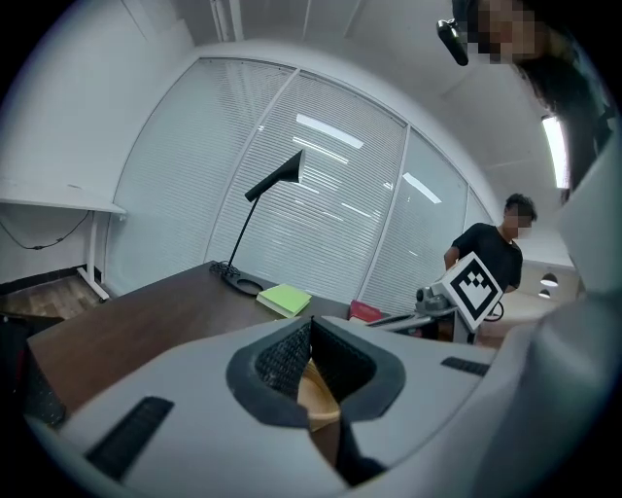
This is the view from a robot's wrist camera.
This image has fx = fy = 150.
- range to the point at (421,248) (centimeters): 107.8
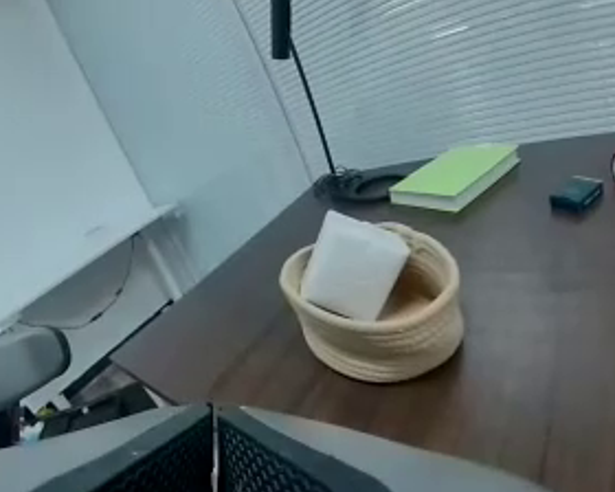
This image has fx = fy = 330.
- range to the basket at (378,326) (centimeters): 26.8
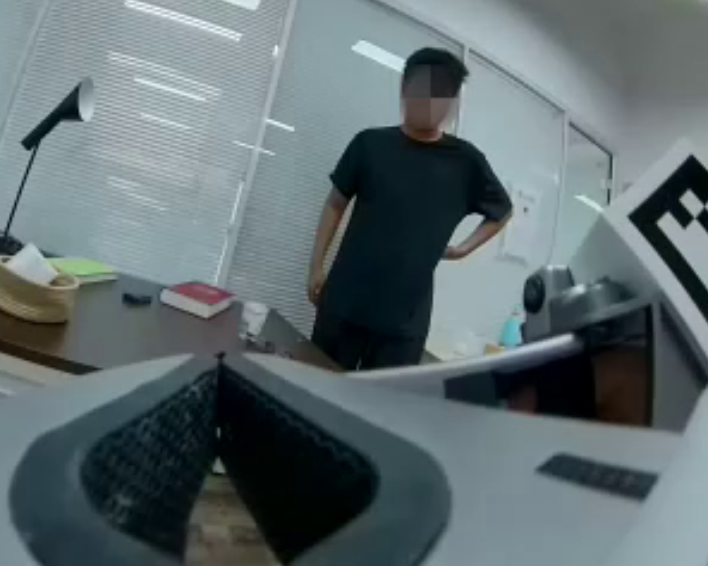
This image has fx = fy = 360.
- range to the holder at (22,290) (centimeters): 49.9
